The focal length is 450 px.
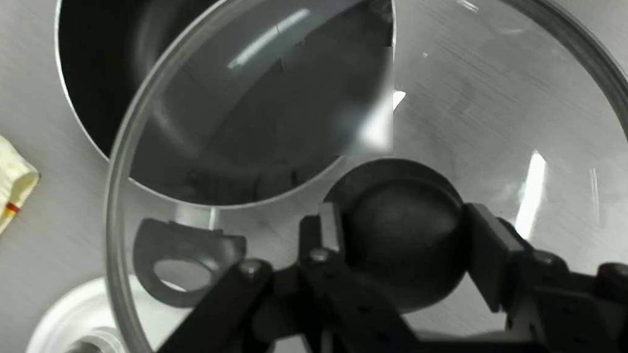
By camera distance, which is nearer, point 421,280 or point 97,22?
point 421,280

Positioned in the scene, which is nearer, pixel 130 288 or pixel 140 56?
pixel 130 288

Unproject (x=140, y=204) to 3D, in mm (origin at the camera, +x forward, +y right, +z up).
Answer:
(212, -81, -13)

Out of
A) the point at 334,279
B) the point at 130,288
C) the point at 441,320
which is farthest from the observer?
the point at 441,320

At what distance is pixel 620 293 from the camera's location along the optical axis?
11.2 cm

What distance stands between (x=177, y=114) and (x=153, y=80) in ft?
0.061

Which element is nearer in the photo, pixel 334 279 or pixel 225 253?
pixel 334 279

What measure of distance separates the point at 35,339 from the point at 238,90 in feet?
1.289

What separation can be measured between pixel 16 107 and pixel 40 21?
0.297ft

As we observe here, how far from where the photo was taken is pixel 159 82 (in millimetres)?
209

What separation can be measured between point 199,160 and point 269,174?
34mm

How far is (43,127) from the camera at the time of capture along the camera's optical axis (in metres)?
0.460

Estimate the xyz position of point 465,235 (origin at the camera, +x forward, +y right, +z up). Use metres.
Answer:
(0.160, 0.054, -0.021)

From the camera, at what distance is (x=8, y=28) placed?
0.462 m

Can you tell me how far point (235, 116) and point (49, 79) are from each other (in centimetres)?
34.3

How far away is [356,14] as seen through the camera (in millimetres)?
212

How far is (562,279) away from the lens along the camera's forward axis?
11.6cm

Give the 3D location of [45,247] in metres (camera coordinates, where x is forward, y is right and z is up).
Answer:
(0.462, -0.275, -0.073)

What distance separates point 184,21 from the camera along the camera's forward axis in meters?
0.428

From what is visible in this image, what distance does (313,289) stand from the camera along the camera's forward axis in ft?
0.363

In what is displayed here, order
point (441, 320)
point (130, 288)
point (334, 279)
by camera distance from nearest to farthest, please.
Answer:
point (334, 279), point (130, 288), point (441, 320)

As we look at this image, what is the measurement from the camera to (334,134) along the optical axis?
0.214 m

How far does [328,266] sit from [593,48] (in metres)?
0.172
